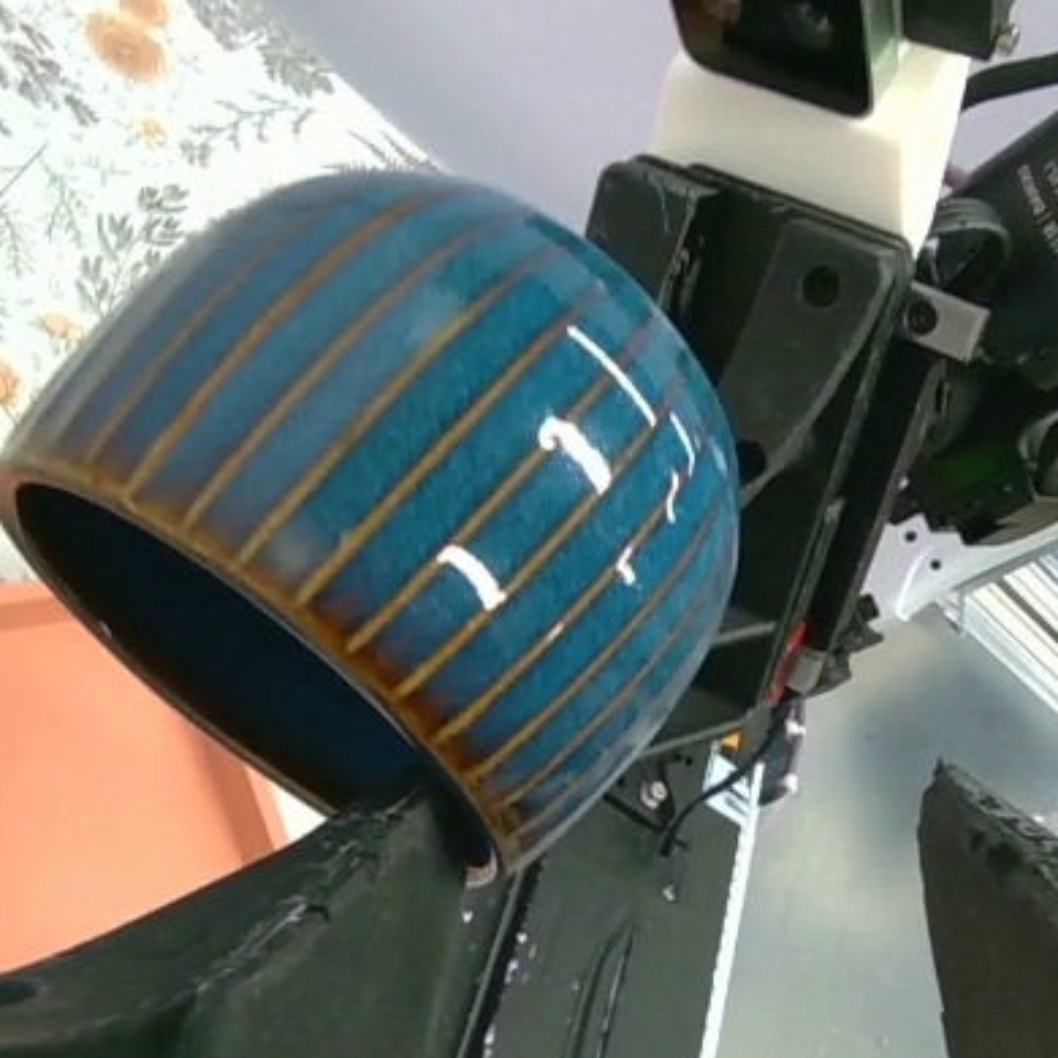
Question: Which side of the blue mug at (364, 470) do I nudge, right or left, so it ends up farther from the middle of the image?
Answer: right

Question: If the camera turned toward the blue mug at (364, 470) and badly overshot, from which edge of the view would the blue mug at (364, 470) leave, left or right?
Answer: right

